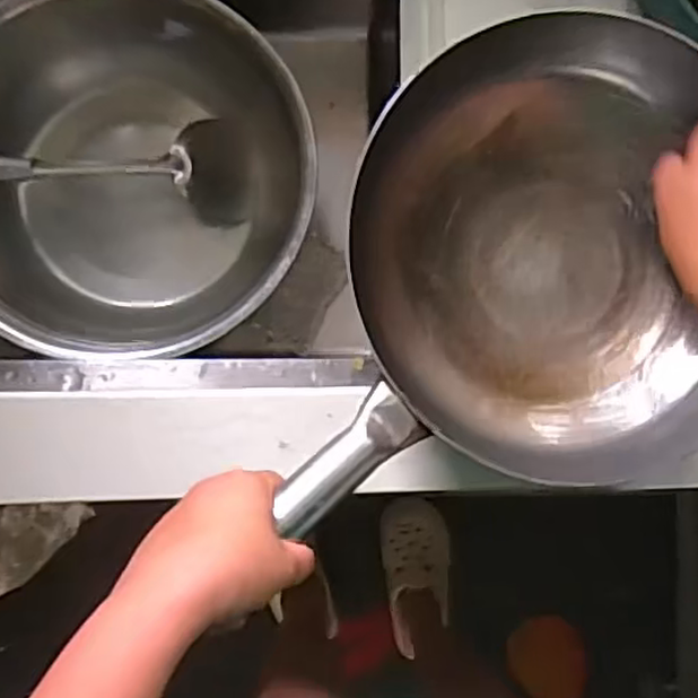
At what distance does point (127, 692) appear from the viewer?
355 millimetres

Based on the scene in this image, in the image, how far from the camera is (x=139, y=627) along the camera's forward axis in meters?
0.371

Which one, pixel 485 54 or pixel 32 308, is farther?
pixel 32 308

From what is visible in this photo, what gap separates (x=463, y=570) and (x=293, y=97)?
104.7cm

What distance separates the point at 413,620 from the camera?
4.053ft

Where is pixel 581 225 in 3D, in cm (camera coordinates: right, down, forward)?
(18.7, -9.8, 59.9)

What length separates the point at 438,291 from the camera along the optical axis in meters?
0.571

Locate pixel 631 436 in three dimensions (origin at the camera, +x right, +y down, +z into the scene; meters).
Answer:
(0.202, 0.061, 0.527)

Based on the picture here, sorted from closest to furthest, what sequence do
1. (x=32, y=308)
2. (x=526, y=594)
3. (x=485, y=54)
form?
1. (x=485, y=54)
2. (x=32, y=308)
3. (x=526, y=594)

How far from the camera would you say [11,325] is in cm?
66.7

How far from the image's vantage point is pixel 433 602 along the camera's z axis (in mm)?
1262

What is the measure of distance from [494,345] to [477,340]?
0.045ft

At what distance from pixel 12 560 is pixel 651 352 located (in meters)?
0.551

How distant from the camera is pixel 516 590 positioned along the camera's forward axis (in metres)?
1.442

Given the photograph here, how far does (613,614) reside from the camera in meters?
1.384

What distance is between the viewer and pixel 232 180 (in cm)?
76.5

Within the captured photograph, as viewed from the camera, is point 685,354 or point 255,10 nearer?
point 685,354

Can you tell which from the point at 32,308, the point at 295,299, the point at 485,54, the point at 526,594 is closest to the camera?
the point at 485,54

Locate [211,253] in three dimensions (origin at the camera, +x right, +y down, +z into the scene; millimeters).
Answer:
(-127, -92, 761)

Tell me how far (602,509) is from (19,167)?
1136 millimetres

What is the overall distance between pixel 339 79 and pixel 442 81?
259mm

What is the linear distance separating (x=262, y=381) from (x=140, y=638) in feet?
0.848

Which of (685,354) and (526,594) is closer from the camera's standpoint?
(685,354)
